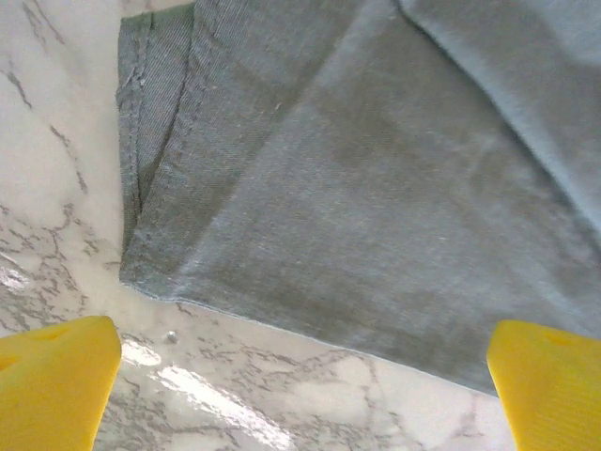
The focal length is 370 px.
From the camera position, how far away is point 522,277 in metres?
0.159

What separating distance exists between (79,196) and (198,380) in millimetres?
70

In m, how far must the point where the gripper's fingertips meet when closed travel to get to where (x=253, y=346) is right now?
0.039

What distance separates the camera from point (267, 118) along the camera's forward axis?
0.118 meters

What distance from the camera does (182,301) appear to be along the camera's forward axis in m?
0.118

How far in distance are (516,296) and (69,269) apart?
17.3 centimetres

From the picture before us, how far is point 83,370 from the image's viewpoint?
0.081 m

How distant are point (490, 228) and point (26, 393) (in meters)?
0.155

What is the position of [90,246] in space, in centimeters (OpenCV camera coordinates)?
(-6.2, 0.7, 10.8)

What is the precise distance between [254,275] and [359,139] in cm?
5.9

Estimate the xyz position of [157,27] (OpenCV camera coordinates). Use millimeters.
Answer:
(-41, -56, 105)

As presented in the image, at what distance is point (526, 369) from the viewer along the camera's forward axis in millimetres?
80

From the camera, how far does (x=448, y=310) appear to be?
0.150 metres

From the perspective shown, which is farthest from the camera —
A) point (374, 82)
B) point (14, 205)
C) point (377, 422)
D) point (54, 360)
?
point (377, 422)

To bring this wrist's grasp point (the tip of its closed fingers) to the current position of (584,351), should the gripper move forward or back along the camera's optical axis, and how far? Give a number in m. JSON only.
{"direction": "back", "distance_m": 0.022}

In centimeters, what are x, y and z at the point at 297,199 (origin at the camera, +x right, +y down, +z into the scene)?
(-0.1, -0.8, 12.4)

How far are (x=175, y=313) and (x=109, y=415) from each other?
3.9 cm

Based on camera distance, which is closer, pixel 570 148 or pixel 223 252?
pixel 223 252

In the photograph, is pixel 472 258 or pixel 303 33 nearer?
pixel 303 33

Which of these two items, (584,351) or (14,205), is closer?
(584,351)

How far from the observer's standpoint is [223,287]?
0.122 metres

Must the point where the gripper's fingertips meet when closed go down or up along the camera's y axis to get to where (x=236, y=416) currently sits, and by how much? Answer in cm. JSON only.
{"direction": "down", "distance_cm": 3.9}

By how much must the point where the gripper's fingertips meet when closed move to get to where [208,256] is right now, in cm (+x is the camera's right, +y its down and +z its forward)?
(-3.0, -1.9, 2.3)

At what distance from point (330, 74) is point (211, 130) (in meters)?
0.043

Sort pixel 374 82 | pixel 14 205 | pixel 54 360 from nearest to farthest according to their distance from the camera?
pixel 54 360 < pixel 14 205 < pixel 374 82

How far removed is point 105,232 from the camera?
4.29 inches

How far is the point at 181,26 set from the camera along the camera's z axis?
0.350 ft
